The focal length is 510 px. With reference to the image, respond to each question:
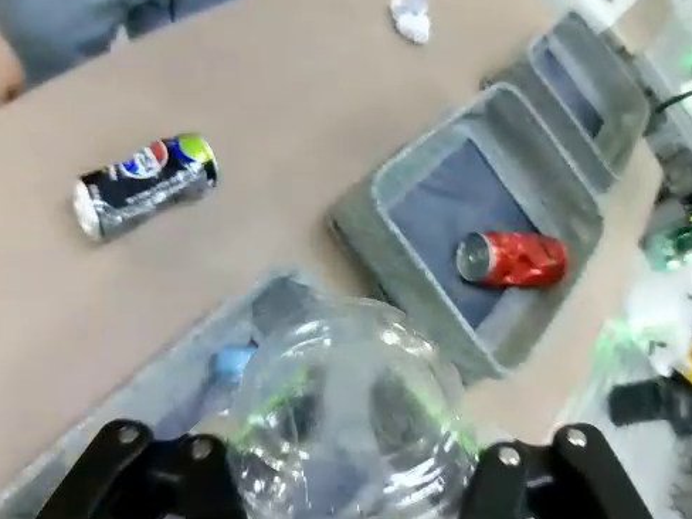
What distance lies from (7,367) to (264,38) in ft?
1.584

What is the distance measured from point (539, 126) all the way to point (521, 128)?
0.027 m

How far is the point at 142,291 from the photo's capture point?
0.420 metres

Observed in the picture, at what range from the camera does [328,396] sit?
120 mm

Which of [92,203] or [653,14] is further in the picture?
[653,14]

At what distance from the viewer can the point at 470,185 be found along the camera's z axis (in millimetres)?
654

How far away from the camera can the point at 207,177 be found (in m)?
0.443

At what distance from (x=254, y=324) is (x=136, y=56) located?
0.320 meters

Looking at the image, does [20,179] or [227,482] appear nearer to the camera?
[227,482]

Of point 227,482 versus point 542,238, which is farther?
point 542,238

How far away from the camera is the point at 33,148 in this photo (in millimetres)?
404

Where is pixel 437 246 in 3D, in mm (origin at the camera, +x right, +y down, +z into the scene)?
(107, -16, 596)

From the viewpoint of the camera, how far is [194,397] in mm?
391

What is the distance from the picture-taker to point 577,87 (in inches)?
32.61

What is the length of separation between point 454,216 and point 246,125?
27.2 centimetres

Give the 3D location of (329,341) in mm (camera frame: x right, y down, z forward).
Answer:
(-4, 21, 132)

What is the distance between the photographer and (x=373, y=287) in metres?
0.552

